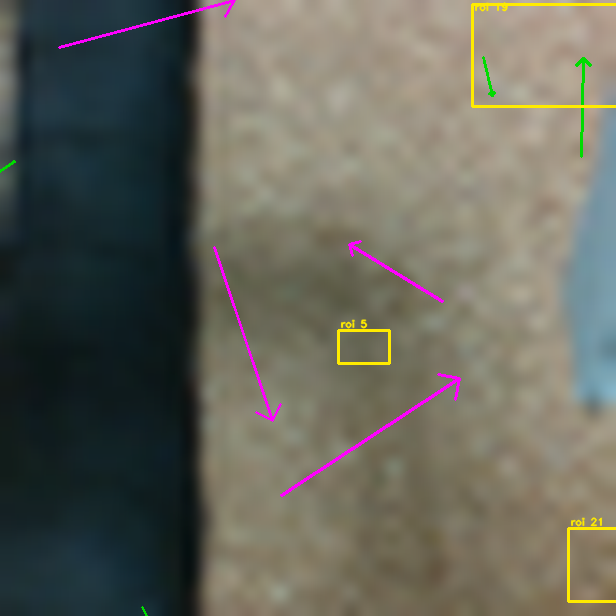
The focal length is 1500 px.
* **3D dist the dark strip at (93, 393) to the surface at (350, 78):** 23.7cm.
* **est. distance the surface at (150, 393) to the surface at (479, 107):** 22.3cm.
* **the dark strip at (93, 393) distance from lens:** 19.3cm.
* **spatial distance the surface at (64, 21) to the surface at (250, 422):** 16.1cm.
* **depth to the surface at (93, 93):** 21.3cm.
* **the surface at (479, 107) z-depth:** 39.9cm.
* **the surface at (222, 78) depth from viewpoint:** 42.5cm.
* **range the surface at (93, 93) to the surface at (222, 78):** 21.4cm.
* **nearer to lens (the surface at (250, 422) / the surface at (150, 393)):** The surface at (150, 393).
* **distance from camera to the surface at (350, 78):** 41.4cm.
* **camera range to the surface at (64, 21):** 21.9cm.
